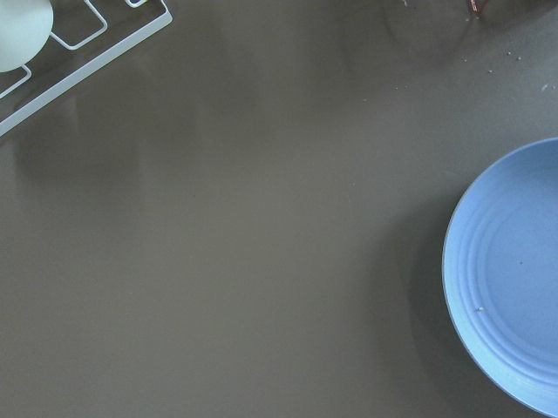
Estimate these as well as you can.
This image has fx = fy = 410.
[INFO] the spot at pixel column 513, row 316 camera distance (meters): 0.339
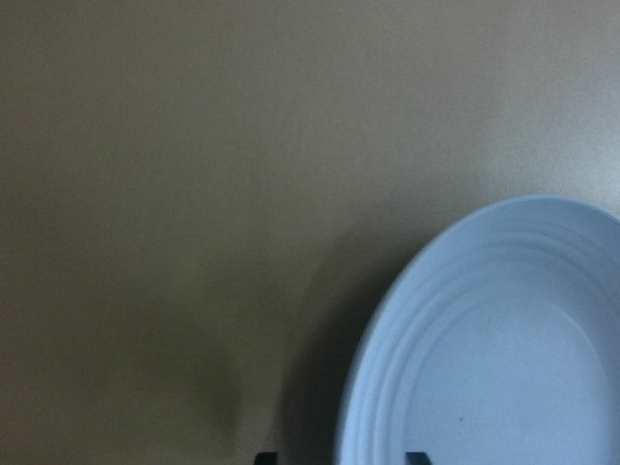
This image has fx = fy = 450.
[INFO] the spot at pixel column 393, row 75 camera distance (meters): 0.215
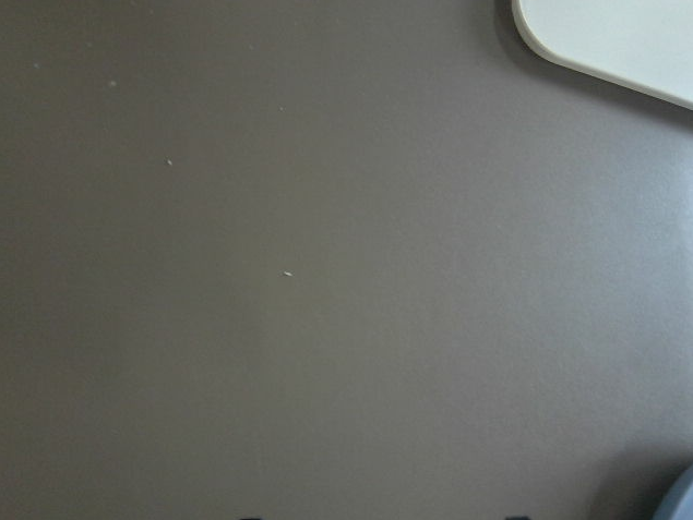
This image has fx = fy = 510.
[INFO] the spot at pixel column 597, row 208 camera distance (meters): 0.329
